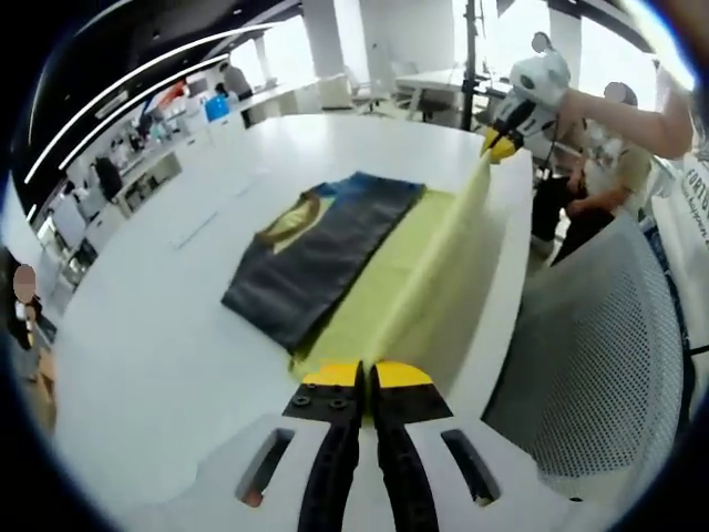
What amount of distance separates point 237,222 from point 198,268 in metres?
0.119

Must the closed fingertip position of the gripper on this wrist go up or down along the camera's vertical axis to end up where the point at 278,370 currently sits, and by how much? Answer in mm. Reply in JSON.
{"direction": "down", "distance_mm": 66}

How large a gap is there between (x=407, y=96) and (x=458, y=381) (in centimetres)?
263.1

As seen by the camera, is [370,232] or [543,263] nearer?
[370,232]

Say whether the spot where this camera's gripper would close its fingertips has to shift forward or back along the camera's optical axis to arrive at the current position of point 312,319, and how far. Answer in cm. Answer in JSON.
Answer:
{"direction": "forward", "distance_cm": 12.1}

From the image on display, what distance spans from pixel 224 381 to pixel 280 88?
3836 millimetres

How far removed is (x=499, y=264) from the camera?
0.277 meters

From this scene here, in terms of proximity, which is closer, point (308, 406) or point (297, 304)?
point (308, 406)

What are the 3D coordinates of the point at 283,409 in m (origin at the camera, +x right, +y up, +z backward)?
(-0.082, -0.149, -0.193)

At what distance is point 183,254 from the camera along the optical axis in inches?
14.59

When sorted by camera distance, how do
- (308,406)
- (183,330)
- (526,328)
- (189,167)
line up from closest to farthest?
(308,406), (526,328), (183,330), (189,167)

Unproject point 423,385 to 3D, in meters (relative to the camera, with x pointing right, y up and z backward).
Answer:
(0.024, -0.051, -0.085)

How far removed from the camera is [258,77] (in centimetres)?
378.0

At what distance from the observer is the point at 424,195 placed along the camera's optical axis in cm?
38.4

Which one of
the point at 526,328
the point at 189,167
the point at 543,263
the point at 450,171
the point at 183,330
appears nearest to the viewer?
the point at 526,328

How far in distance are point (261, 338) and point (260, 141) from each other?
76.4 cm

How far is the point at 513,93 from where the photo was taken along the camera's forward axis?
0.228m

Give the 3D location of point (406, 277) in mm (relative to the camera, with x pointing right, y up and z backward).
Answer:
(50, -20, -282)

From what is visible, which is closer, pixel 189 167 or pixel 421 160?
pixel 421 160

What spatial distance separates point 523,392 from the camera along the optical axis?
0.164 metres

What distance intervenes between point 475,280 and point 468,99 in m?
0.851

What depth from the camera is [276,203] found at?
0.426 meters

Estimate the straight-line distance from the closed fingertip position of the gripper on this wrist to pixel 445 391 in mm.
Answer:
128

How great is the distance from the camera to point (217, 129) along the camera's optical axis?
67.36 inches

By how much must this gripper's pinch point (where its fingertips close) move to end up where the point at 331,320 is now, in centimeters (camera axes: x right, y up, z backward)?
(-3.4, -1.6, -13.0)

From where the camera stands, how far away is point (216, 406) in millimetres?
192

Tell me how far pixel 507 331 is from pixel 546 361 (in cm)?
6.3
